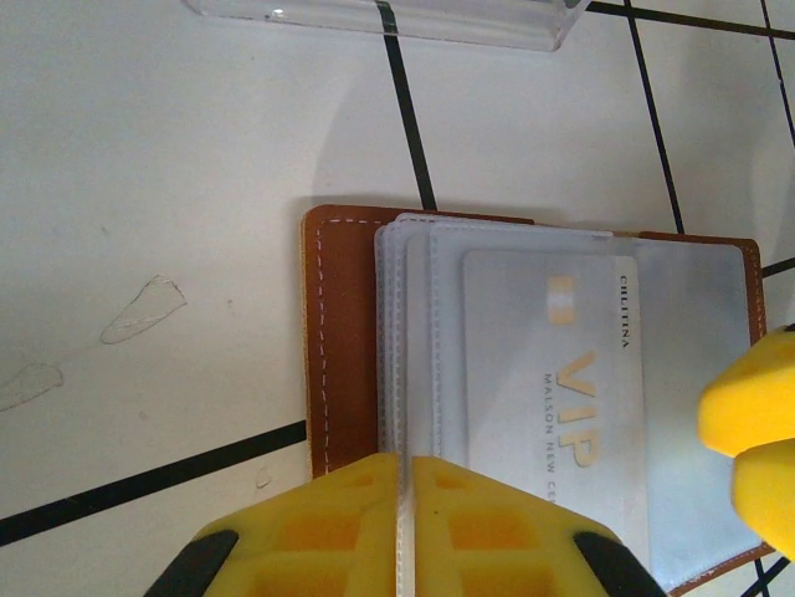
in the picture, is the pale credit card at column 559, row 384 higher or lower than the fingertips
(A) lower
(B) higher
B

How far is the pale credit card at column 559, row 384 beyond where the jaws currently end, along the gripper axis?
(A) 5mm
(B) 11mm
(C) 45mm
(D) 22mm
D

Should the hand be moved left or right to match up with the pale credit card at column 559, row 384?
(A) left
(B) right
B

